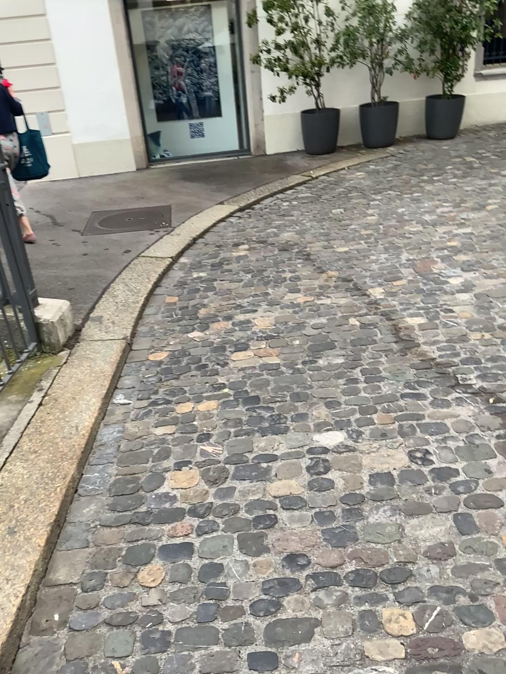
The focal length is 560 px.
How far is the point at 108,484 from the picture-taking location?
223cm

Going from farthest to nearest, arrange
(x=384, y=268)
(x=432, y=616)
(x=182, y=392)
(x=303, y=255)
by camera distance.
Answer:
(x=303, y=255) > (x=384, y=268) > (x=182, y=392) > (x=432, y=616)

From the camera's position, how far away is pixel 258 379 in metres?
2.83

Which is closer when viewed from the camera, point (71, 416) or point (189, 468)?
point (189, 468)

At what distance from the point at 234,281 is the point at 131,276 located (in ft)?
2.67

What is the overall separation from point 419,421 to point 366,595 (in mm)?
902

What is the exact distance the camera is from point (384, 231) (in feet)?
15.2

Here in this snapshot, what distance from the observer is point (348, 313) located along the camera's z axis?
3.39 meters

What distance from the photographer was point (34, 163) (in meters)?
3.05

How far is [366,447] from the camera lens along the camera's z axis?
2.27m

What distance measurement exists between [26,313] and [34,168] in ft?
2.59

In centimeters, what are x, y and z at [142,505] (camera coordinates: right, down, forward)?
(-41, 66, 211)

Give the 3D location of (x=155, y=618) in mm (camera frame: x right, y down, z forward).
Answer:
(-287, 863, 1676)

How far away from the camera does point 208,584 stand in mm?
1767

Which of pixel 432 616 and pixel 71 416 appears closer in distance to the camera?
pixel 432 616

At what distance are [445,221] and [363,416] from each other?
2.83m

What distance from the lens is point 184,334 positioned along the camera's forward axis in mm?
3377

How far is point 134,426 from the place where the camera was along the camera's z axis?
2.58m

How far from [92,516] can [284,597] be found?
796 mm

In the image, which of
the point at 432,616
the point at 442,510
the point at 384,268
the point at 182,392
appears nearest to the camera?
the point at 432,616

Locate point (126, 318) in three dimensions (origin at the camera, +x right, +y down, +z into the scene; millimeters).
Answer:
(-801, -71, 3588)

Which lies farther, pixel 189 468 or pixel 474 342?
pixel 474 342

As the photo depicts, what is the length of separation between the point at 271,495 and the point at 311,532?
0.76 feet
